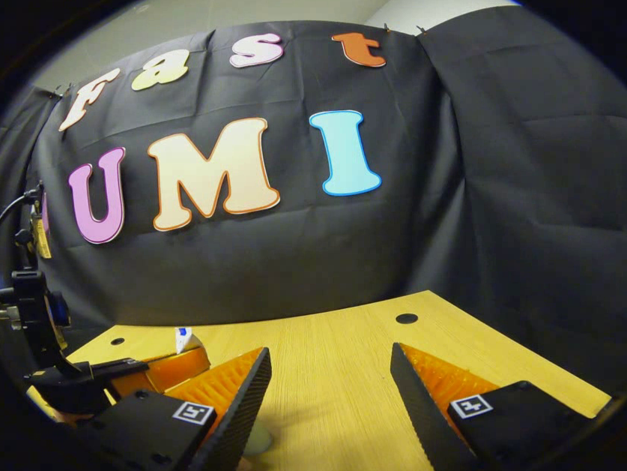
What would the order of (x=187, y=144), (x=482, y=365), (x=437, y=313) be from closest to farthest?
(x=482, y=365) → (x=437, y=313) → (x=187, y=144)

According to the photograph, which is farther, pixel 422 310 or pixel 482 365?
pixel 422 310

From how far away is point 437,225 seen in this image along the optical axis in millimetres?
617

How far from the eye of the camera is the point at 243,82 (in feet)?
1.940

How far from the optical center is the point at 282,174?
60.9 centimetres

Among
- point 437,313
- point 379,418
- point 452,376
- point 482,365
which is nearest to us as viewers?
point 452,376

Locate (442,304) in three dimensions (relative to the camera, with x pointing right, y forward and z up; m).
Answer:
(0.301, 0.484, -0.180)

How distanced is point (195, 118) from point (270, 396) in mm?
795

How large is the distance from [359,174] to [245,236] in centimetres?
34.7

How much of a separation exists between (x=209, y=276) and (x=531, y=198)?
2.837 feet

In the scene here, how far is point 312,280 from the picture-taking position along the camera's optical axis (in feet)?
2.001

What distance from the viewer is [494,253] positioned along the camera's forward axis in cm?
53.3

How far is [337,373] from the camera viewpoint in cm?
32.7

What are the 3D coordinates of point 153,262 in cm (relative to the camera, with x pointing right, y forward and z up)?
(-47.2, 58.7, -7.9)

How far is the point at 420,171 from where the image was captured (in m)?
0.602

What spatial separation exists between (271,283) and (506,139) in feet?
2.513

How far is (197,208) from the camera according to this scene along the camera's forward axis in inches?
23.37

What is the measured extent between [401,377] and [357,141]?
63.0cm

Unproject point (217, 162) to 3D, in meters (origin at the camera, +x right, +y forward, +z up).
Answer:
(-0.264, 0.596, 0.229)

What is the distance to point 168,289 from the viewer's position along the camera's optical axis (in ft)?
1.942

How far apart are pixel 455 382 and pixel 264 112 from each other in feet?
2.437

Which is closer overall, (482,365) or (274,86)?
(482,365)

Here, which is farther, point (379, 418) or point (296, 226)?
point (296, 226)
